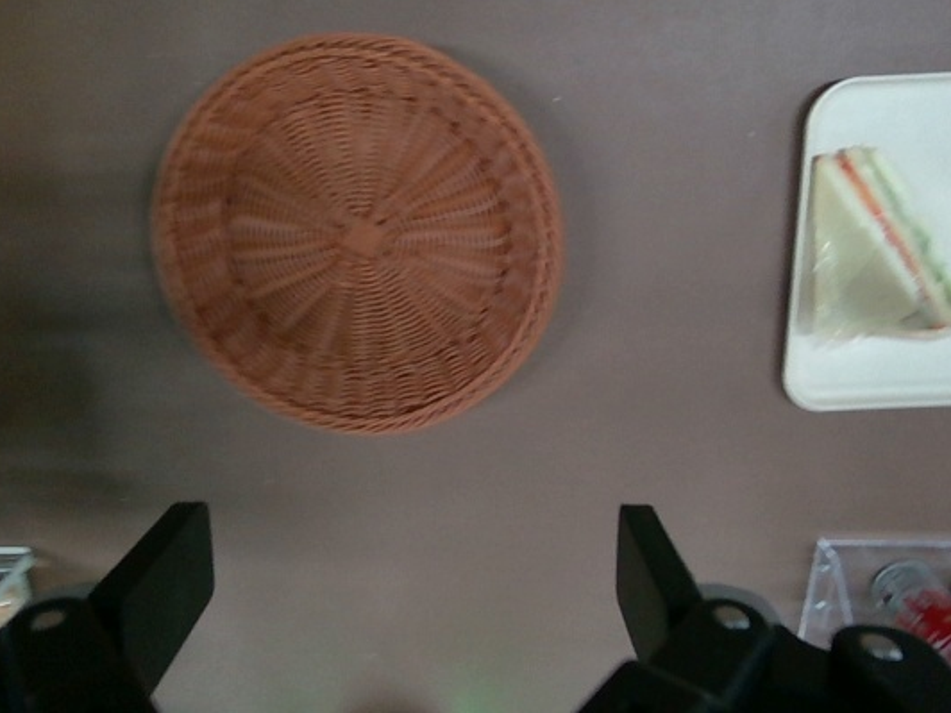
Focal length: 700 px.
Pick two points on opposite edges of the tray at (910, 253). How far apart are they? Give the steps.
Real size ≈ 26.6 cm
Edge pixels: (910, 75), (910, 406)
Apparent size = 406 - 75 = 331 px
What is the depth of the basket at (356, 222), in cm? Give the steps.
Real size ≈ 29.0 cm
Edge pixels: (213, 86), (505, 378)
Apparent size = sqrt((505 - 213)^2 + (378 - 86)^2) = 413 px
Distance from the camera = focal length * real size / apparent size = 700 * 29.0 / 413 = 49.2 cm
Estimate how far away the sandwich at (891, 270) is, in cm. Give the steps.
Real size ≈ 12.9 cm
Edge pixels: (888, 166), (893, 335)
Apparent size = sqrt((893 - 888)^2 + (335 - 166)^2) = 169 px
Distance from the camera = focal length * real size / apparent size = 700 * 12.9 / 169 = 53.4 cm
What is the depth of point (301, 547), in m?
0.637
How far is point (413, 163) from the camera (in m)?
0.515
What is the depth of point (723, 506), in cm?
61.3
